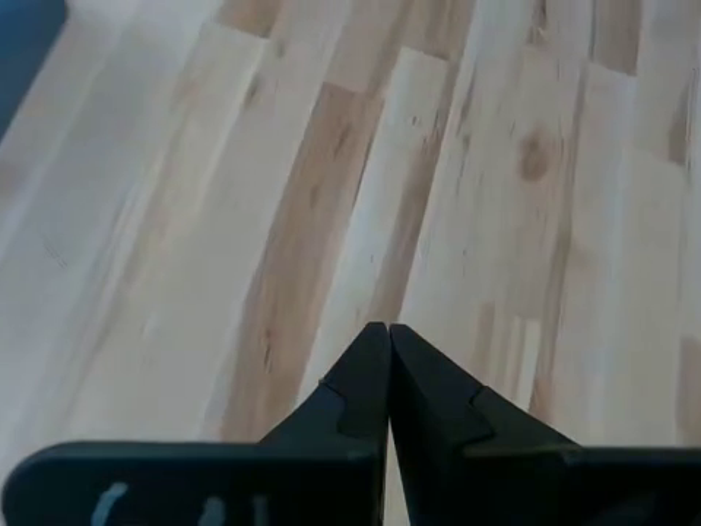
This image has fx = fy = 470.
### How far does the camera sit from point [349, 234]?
approx. 28.8cm

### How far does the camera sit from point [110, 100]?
approx. 29.2cm

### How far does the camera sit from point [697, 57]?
approx. 37.0cm

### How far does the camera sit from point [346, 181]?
approx. 29.8cm

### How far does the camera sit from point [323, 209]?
approx. 29.1cm

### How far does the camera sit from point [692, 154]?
approx. 34.2cm

